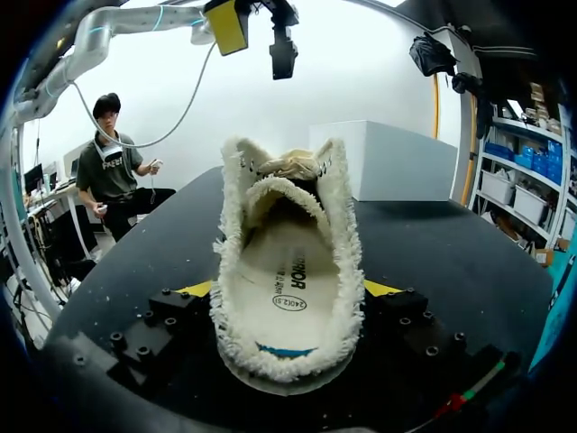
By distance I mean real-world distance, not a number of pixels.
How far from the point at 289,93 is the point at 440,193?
4.416ft

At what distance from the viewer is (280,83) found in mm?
1237

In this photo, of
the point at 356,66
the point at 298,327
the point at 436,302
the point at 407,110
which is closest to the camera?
the point at 298,327

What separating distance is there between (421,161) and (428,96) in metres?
1.720

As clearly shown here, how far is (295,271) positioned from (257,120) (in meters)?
1.485

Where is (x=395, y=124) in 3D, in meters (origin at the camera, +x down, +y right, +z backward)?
(-0.800, 0.919, -1.347)

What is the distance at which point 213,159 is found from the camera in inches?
56.86

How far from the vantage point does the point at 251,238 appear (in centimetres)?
13.5

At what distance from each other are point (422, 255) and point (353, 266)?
0.480ft

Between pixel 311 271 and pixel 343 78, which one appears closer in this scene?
pixel 311 271

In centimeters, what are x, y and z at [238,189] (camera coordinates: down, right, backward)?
(-1.5, -3.0, -10.7)

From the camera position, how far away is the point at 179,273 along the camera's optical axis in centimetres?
13.7

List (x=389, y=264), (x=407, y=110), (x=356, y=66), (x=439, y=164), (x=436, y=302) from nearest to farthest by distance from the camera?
(x=436, y=302), (x=389, y=264), (x=439, y=164), (x=356, y=66), (x=407, y=110)

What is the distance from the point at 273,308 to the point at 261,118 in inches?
59.50

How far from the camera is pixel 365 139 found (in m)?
0.275

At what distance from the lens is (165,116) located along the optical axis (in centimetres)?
123.3

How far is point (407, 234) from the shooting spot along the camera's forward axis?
0.694 ft

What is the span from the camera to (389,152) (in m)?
0.288

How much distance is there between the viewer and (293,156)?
183 mm

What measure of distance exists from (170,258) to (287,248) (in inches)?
4.62

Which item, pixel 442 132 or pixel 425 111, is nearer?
pixel 425 111

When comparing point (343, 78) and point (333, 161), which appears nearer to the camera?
point (333, 161)

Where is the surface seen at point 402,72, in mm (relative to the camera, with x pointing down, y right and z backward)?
(-1297, 1017, -1131)
